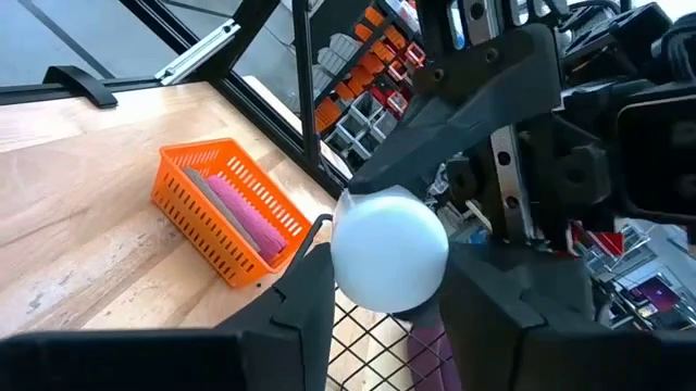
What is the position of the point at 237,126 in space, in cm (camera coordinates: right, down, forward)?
(-17.7, -11.3, 55.5)

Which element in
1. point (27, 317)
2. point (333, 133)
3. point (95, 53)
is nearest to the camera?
point (27, 317)

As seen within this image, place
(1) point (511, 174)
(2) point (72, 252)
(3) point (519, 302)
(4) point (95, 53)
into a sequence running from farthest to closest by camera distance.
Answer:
(4) point (95, 53) > (2) point (72, 252) > (1) point (511, 174) > (3) point (519, 302)

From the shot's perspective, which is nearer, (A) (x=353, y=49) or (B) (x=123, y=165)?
(B) (x=123, y=165)

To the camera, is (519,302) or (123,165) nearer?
(519,302)

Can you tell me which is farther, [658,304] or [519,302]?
[658,304]

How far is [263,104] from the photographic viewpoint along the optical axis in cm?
63.7

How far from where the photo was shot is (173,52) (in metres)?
0.575

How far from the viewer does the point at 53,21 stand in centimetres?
172.8

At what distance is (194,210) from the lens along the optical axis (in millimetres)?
315

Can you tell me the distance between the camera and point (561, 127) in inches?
5.52

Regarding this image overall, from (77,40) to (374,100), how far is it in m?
1.698

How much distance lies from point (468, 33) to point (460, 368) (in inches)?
5.04

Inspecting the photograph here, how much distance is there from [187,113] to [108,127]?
13.2 cm

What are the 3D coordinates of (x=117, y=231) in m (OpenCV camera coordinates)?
(-0.191, 0.028, 0.287)

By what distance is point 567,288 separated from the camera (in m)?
0.129

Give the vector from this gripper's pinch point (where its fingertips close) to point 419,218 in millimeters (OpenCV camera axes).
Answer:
(8, -13, -16)

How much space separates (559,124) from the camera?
14.0 centimetres

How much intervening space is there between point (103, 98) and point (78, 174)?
0.384 ft

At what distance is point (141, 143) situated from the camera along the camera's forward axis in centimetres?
37.8

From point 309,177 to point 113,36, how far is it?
2.092 meters

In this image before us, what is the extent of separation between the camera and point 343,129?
242.6cm

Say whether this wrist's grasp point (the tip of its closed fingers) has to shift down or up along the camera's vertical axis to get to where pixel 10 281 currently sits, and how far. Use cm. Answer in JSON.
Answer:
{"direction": "down", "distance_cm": 3.3}

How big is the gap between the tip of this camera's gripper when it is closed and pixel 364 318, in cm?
36.5

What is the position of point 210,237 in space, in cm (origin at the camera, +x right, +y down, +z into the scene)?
(-12.6, 3.6, 31.8)

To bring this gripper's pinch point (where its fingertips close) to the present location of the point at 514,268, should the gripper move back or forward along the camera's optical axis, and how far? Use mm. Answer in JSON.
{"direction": "forward", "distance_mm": 20}
